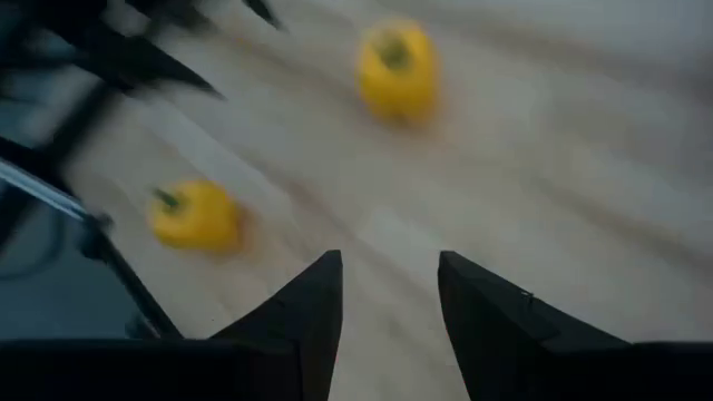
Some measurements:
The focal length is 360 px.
I'd like to know how much farther the point at x=17, y=95 is than the point at x=459, y=158 from where the camera is. Around 34.1cm.
Depth of the point at x=596, y=302 from the viewer? Around 26.9cm.
Tell me whether the point at x=427, y=243 is closer to the camera than the point at x=109, y=310. Return a boolean. True
From the camera, how far is the point at x=66, y=309? Around 47.3cm.
What is the true 3D distance from the point at x=17, y=95 to the point at x=213, y=281? Around 63.2cm.
